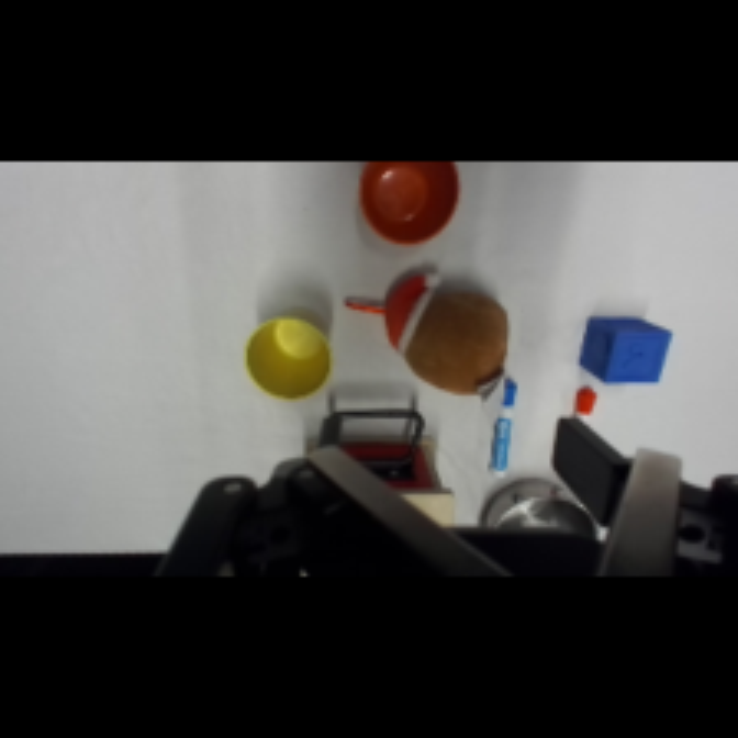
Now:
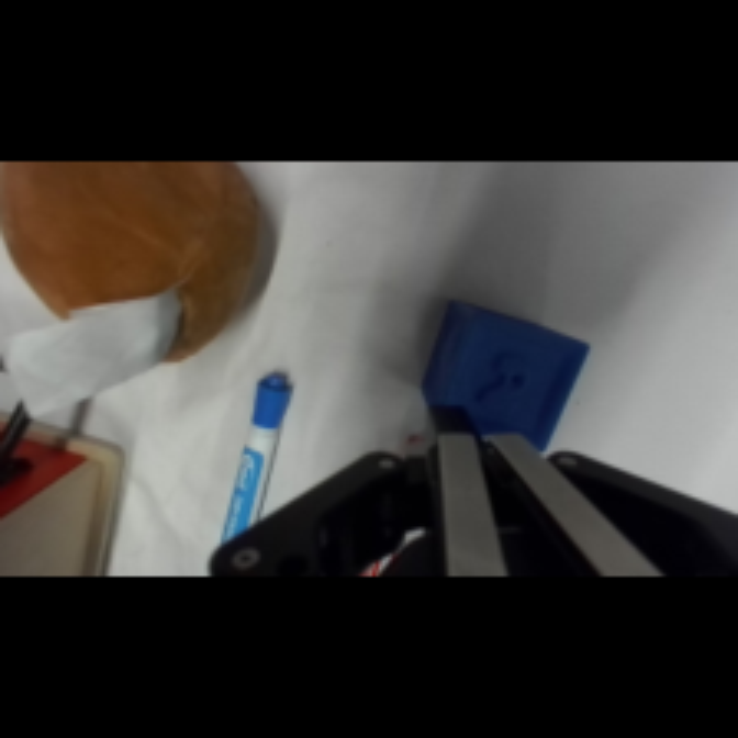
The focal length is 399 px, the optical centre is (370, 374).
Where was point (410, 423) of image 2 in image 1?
[576, 383]
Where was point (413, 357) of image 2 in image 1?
[571, 351]
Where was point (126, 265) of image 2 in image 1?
[487, 362]
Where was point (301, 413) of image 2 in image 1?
[520, 394]
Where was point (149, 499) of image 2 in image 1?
[451, 457]
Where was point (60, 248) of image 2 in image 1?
[461, 364]
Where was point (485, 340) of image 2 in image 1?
[624, 343]
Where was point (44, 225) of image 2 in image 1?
[454, 358]
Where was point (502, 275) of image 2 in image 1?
[608, 300]
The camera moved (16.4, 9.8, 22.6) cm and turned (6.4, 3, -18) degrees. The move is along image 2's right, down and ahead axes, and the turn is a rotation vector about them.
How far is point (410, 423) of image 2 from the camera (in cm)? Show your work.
Match in image 1: (576, 383)
Lens distortion: small
Without the rotation = (576, 383) rotated by (-6.4, -3, 18) degrees = (534, 486)
Shift in x = 534 - 410 = 124 px
Pixels from centre = 534 - 370 = 164 px
Depth = (focal length * move right - pixels from centre * move ahead) / shift = (399 * 16.4 - 164 * 22.6) / 124 = (6543.6 - 3706.4) / 124 = 2837.2 / 124 = 22.9 cm
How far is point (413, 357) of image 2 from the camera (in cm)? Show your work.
Match in image 1: (571, 351)
Lens distortion: small
Without the rotation = (571, 351) rotated by (-6.4, -3, 18) degrees = (538, 454)
Shift in x = 538 - 413 = 125 px
Pixels from centre = 538 - 370 = 168 px
Depth = (focal length * move right - pixels from centre * move ahead) / shift = (399 * 16.4 - 168 * 22.6) / 125 = (6543.6 - 3796.8) / 125 = 2746.8 / 125 = 22.0 cm
